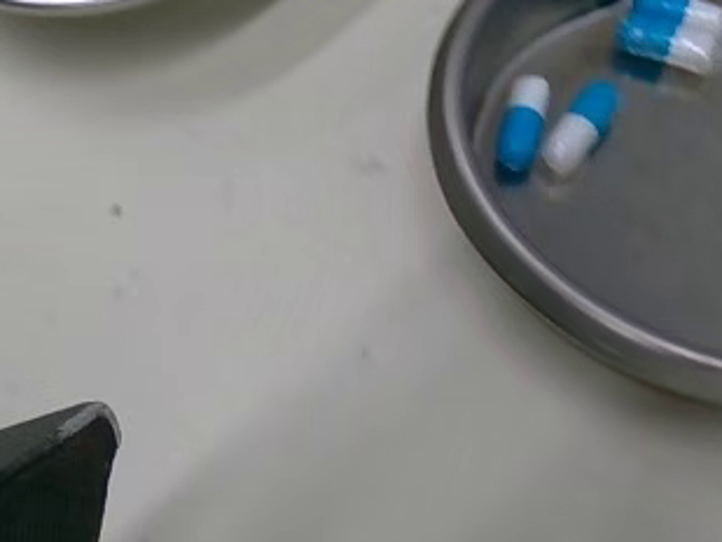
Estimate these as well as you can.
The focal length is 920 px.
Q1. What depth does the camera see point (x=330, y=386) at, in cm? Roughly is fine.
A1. 16 cm

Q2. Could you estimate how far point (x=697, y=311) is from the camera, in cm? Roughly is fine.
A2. 16 cm

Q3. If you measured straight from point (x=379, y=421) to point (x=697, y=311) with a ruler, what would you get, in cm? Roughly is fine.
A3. 6 cm

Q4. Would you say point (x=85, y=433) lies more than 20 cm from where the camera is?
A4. No

